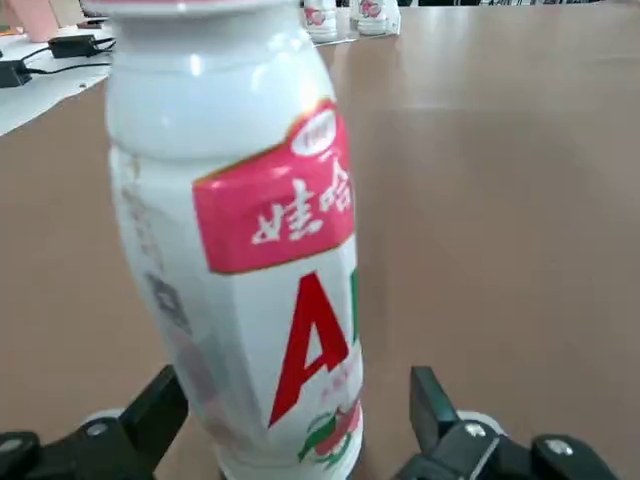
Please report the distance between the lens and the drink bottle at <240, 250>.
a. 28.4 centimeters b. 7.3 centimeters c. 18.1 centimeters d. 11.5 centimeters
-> b. 7.3 centimeters
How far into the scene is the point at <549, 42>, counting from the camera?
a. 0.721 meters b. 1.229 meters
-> a. 0.721 meters
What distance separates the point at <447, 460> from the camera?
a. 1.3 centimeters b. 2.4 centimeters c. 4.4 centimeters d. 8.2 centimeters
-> d. 8.2 centimeters
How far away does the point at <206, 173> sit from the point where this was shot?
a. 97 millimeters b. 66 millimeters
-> b. 66 millimeters
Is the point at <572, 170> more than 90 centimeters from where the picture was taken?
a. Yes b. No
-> b. No
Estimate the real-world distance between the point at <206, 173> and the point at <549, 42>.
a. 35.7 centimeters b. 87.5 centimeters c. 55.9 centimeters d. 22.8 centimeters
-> b. 87.5 centimeters
